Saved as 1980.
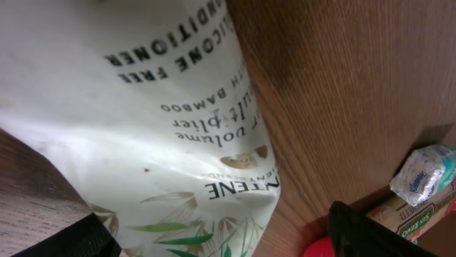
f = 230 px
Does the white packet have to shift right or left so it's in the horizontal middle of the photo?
left
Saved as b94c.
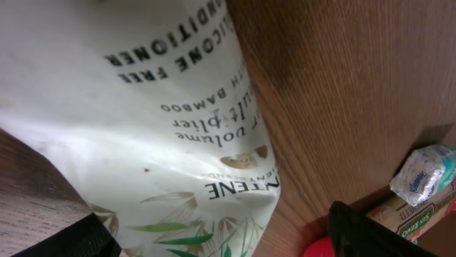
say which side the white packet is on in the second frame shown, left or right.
right
